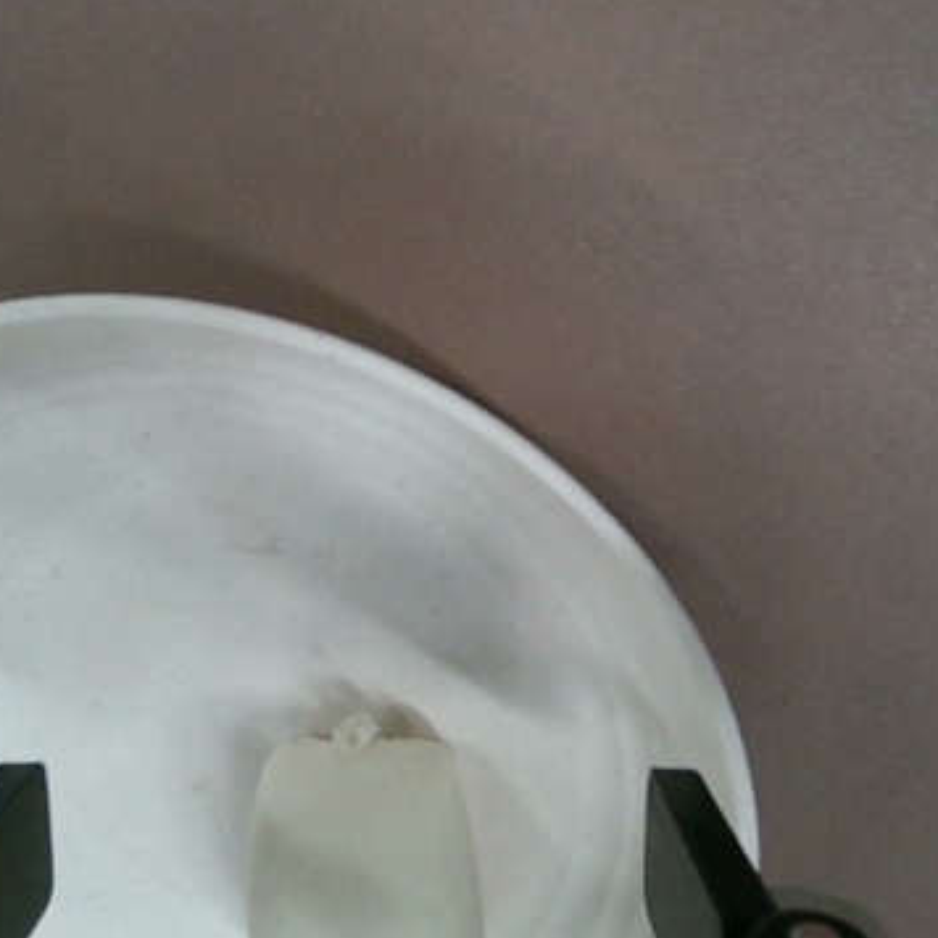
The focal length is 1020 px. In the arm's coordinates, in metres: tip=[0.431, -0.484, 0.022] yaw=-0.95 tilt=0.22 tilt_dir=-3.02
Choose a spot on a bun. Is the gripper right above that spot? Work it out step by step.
Bun: pixel (364, 897)
Going straight down, the gripper lands at: (353, 805)
Gap right in the picture: about 0.003 m
Gap up in the picture: about -0.010 m
Picture right, in the arm's axes = (cos(yaw), sin(yaw)) = (cos(-0.95), sin(-0.95)) = (0.582, -0.813)
Picture up, in the arm's axes = (-sin(yaw), cos(yaw)) = (0.813, 0.582)
Move = gap right * picture right + gap up * picture up = 0.003 * (0.582, -0.813) + (-0.010) * (0.813, 0.582) = (-0.006, -0.008) m
Goal = tip + move = (0.431, -0.484) + (-0.006, -0.008) = (0.425, -0.492) m
Distance to move = sqrt((-0.006)^2 + (-0.008)^2) = 0.010 m
Lined up (within 0.02 m)? 0.010 < 0.02, so yes
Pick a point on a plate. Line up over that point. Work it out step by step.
Plate: pixel (90, 567)
Going straight down, the gripper lands at: (353, 805)
Gap right in the picture: about -0.050 m
Gap up in the picture: about 0.033 m
Picture right, in the arm's axes = (cos(yaw), sin(yaw)) = (cos(-0.95), sin(-0.95)) = (0.582, -0.813)
Picture up, in the arm's axes = (-sin(yaw), cos(yaw)) = (0.813, 0.582)
Move = gap right * picture right + gap up * picture up = -0.050 * (0.582, -0.813) + 0.033 * (0.813, 0.582) = (-0.002, 0.060) m
Goal = tip + move = (0.431, -0.484) + (-0.002, 0.060) = (0.429, -0.424) m
Distance to move = sqrt((-0.002)^2 + 0.060^2) = 0.060 m
Already lined up (within 0.02 m)? 0.060 >= 0.02, so no
